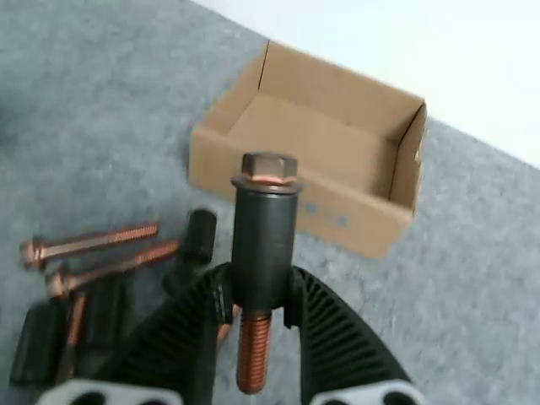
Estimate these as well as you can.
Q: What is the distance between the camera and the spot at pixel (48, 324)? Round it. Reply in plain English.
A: The spot at pixel (48, 324) has a depth from the camera of 0.19 m.
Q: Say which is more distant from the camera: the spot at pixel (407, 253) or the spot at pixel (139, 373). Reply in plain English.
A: Of the spot at pixel (407, 253) and the spot at pixel (139, 373), the more distant from the viewpoint is the spot at pixel (407, 253).
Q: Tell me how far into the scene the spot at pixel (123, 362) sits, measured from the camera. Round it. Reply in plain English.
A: Seen from the camera, the spot at pixel (123, 362) lies at a depth of 0.08 m.
